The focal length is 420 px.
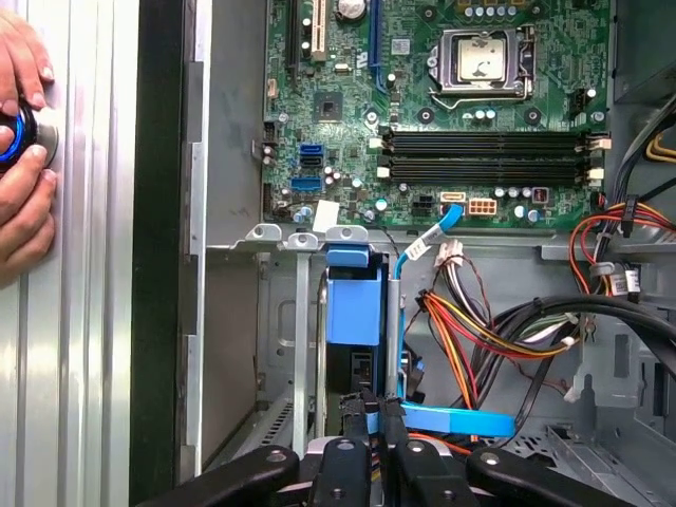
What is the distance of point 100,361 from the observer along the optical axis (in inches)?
13.64

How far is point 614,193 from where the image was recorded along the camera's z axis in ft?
0.928

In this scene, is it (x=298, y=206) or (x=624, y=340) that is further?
(x=298, y=206)

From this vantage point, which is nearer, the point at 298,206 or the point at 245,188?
the point at 245,188

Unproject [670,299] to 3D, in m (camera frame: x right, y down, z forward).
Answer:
(0.178, 0.022, 0.221)

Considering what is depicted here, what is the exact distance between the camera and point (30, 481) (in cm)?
35.4

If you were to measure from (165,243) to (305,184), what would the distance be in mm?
161

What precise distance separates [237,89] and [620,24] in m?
0.270

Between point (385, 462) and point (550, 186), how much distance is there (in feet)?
0.797

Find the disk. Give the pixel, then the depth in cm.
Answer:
[354, 304], 16.8 cm

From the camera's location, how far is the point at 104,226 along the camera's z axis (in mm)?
345

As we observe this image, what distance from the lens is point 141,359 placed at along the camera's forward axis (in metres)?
0.160

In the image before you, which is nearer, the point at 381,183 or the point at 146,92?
the point at 146,92

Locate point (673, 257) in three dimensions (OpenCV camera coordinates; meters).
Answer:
(0.179, -0.001, 0.220)

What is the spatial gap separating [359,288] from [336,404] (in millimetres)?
50

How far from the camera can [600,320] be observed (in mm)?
250

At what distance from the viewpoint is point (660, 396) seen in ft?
0.917

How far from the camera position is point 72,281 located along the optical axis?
0.349m

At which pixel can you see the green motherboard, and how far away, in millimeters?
(465,117), 298 millimeters

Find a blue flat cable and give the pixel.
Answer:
[465, 424]
